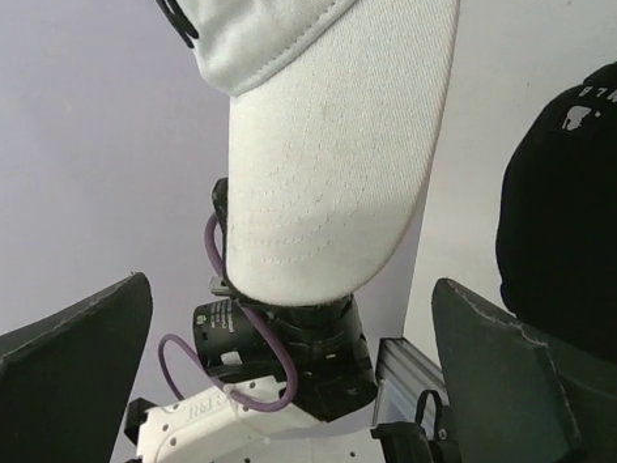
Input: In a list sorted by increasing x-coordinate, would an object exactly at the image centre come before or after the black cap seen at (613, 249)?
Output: before
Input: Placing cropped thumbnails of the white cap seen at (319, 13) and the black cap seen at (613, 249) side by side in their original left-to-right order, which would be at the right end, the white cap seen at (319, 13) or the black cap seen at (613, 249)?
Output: the black cap
